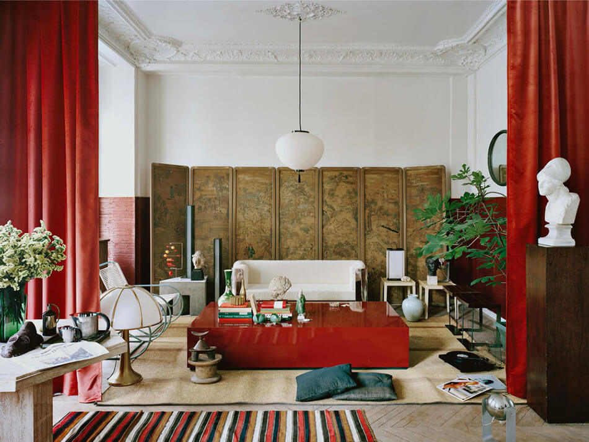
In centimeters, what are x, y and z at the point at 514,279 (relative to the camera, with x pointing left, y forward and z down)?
(-179, 346, 48)

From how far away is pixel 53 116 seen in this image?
11.0 ft

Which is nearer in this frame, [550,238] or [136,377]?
[550,238]

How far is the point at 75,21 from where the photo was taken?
3416 millimetres

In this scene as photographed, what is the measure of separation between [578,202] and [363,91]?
4.33 meters

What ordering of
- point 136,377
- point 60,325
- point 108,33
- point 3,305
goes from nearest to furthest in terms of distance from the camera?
point 3,305 → point 60,325 → point 136,377 → point 108,33

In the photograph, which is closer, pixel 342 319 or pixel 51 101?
pixel 51 101

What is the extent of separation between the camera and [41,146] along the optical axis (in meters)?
3.36

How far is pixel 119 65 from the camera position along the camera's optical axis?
633 centimetres

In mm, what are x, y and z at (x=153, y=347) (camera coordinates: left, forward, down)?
(1568, 4703, 1406)

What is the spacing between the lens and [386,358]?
159 inches

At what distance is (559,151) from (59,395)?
4515 mm

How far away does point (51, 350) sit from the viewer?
233cm

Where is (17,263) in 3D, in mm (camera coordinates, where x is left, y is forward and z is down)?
(1562, 2383, 237)

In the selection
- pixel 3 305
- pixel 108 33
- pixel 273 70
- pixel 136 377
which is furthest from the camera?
pixel 273 70

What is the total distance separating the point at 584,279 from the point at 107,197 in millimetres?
5951

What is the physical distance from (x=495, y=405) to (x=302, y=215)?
14.5 ft

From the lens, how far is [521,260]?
11.3 ft

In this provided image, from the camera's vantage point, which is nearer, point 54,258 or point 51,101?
point 54,258

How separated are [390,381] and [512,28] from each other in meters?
3.12

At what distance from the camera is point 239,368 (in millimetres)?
4066

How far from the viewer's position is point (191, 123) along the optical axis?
6.80 metres

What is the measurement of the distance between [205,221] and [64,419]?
3851mm
